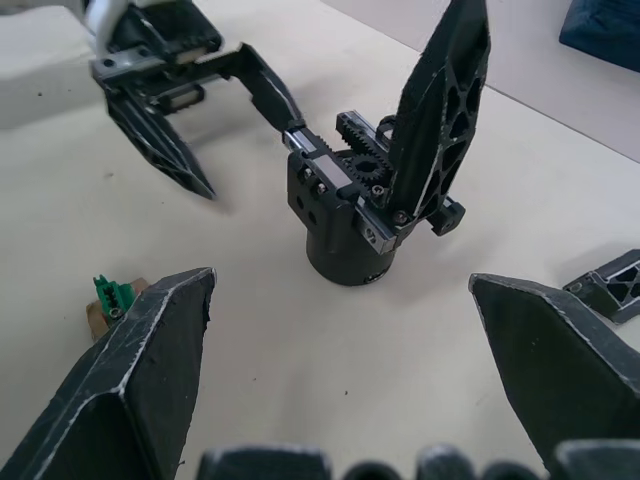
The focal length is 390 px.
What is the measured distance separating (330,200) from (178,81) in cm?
13.4

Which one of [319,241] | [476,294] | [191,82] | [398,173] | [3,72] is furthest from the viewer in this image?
[3,72]

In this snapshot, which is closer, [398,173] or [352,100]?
[398,173]

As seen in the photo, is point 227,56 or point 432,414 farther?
point 227,56

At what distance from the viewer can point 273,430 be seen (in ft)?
0.50

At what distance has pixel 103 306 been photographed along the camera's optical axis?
168 mm

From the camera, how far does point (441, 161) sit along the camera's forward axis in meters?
0.12

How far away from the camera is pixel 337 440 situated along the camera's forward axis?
5.95 inches

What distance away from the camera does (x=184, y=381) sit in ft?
0.25

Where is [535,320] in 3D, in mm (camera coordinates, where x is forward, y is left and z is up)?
(77, -41, -16)

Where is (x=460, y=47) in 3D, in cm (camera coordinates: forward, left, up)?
(9.9, -3.4, 4.7)

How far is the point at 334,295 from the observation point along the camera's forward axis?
191mm

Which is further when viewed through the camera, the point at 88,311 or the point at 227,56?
the point at 227,56

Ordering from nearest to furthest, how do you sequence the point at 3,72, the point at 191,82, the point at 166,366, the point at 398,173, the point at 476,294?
the point at 166,366
the point at 476,294
the point at 398,173
the point at 191,82
the point at 3,72

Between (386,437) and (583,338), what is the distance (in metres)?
0.11

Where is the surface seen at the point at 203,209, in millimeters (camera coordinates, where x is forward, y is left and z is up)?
(218, 67, 15)

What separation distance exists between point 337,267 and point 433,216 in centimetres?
4.9

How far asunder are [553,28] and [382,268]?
1.155 feet

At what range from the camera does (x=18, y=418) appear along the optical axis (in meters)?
0.15

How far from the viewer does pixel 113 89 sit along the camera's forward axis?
192mm

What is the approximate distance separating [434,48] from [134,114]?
15.5 cm

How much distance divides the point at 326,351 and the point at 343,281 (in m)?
0.03

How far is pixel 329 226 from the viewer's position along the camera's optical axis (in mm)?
155
